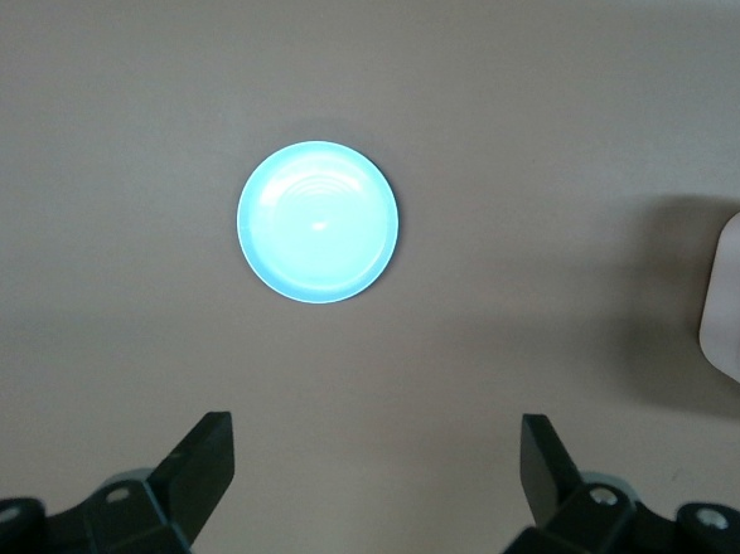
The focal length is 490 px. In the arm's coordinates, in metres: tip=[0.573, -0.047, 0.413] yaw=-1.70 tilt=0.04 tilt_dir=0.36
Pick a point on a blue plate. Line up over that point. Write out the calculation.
Blue plate: at (318, 210)
Going straight down, the gripper lands at: (406, 290)
Offset right in the picture ≈ -0.099 m
Offset up in the picture ≈ 0.097 m
Picture right, in the arm's axes = (cos(yaw), sin(yaw)) = (cos(-1.70), sin(-1.70)) = (-0.129, -0.992)
Picture up, in the arm's axes = (-sin(yaw), cos(yaw)) = (0.992, -0.129)
Move = offset right · picture right + offset up · picture up = -0.099 · (-0.129, -0.992) + 0.097 · (0.992, -0.129) = (0.109, 0.086) m
Target = tip + move = (0.573, -0.047) + (0.109, 0.086) = (0.682, 0.039) m
Length of the move = √(0.109² + 0.086²) = 0.139 m
Already lined up (within 0.02 m)? 0.139 ≥ 0.02, so no
